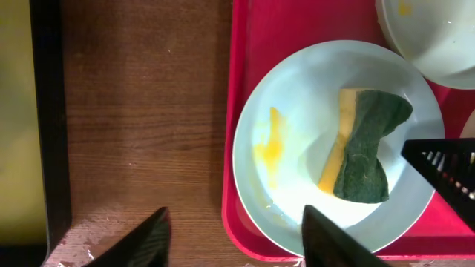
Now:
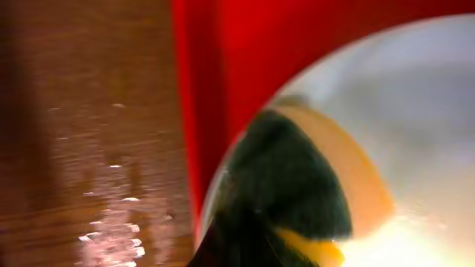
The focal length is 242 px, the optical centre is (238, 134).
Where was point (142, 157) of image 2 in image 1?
[178, 84]
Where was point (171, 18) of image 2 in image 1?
[210, 13]
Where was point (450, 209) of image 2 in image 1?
[332, 136]
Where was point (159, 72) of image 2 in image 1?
[198, 39]
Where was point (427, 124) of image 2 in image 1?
[325, 92]
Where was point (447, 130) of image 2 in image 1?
[334, 96]
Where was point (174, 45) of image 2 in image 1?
[209, 27]
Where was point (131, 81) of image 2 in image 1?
[181, 41]
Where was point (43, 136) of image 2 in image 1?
[119, 60]
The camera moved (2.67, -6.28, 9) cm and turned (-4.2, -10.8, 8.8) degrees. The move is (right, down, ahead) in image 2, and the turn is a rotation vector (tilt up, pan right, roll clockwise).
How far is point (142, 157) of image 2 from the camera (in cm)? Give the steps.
In image 1: (178, 84)
Lens distortion: small
With the camera's turn undone = (178, 84) rotated by (4.2, 10.8, -8.8) degrees = (216, 73)
Parallax in y = 73 - 157 = -84 px
Pixels from centre = 73 - 134 = -61 px
Depth = (focal length * move down - pixels from centre * move ahead) / parallax = (242 * (-6.28) - (-61) * 9) / (-84) = (-1519.76 - (-549)) / (-84) = -970.76 / (-84) = 11.6 cm
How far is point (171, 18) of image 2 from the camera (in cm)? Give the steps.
In image 1: (210, 13)
Lens distortion: small
With the camera's turn undone = (210, 13) rotated by (4.2, 10.8, -8.8) degrees = (235, -6)
Parallax in x = 235 - 171 = 64 px
Pixels from centre = 235 - 238 = -3 px
Depth = (focal length * move right - pixels from centre * move ahead) / parallax = (242 * 2.67 - (-3) * 9) / 64 = (646.14 - (-27)) / 64 = 673.14 / 64 = 10.5 cm
